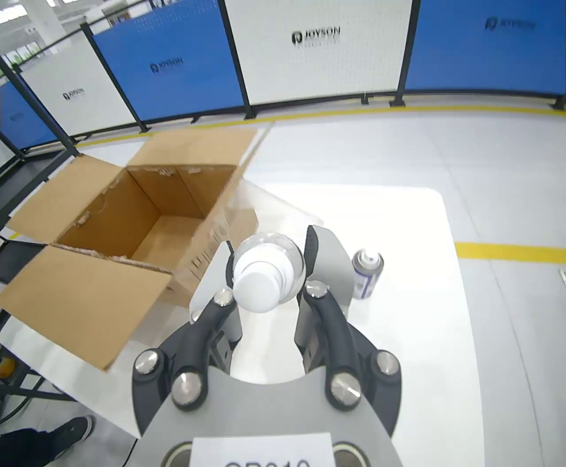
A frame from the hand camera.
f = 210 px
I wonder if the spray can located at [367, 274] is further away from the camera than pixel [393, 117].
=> No
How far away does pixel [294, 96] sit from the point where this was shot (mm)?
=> 2120 mm, roughly.
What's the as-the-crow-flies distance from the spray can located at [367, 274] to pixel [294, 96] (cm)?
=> My estimate is 233.4 cm.
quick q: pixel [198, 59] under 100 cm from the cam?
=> No
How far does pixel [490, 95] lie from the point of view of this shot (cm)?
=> It's 177.5 cm away.
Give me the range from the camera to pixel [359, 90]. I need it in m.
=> 1.979 m or so.
